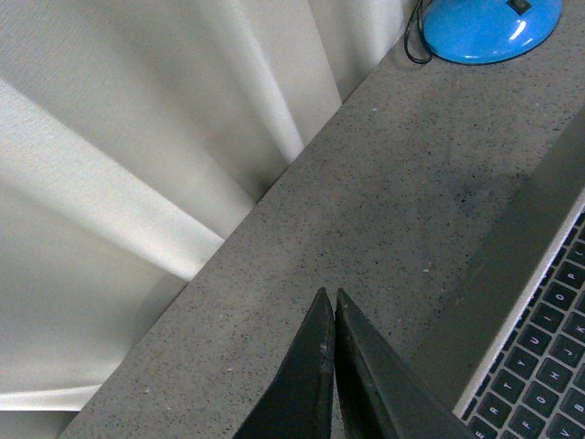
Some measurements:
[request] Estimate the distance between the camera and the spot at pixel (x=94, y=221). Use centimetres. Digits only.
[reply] 27.3
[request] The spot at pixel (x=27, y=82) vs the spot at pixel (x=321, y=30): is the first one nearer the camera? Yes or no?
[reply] Yes
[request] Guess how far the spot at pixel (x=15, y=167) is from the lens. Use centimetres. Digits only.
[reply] 20.8
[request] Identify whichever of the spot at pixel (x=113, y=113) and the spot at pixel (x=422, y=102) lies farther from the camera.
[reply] spot at pixel (x=422, y=102)
